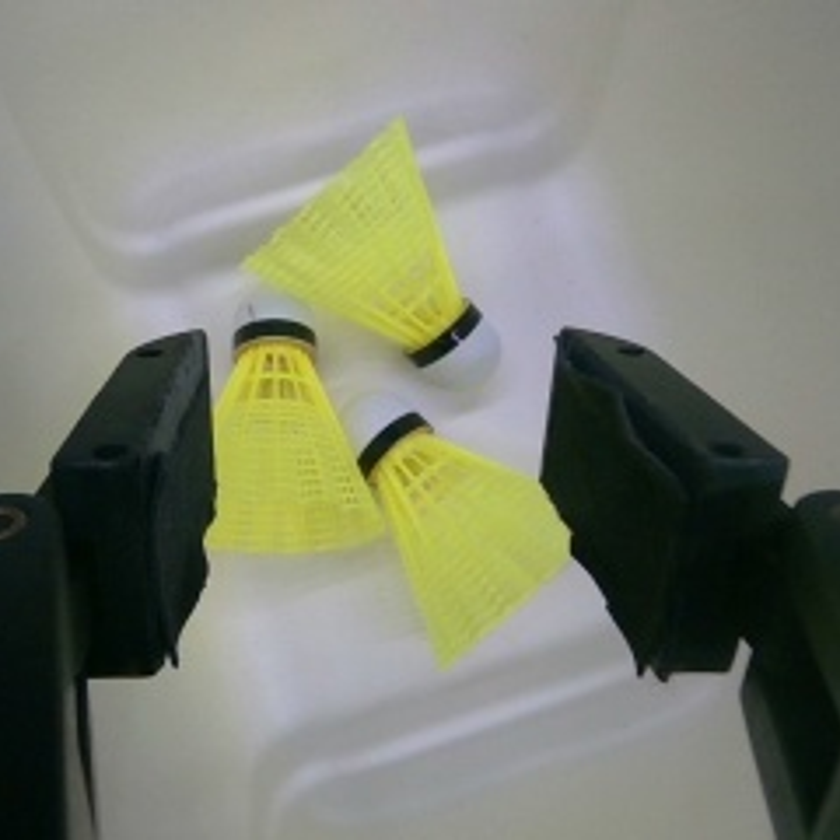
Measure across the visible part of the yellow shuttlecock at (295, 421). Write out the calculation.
True span ≈ 7.8 cm
Opposite edges: (295, 306), (295, 551)
Apparent span = 551 - 306 = 245 px
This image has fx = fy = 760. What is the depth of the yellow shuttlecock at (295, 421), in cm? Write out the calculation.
Depth = focal length · true span / apparent span = 760 · 7.8 / 245 = 24.2 cm
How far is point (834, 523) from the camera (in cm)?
7.2
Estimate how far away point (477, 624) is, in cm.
19.6
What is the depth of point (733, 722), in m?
0.250
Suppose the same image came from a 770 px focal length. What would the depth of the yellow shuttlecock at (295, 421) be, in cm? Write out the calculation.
Depth = focal length · true span / apparent span = 770 · 7.8 / 245 = 24.5 cm
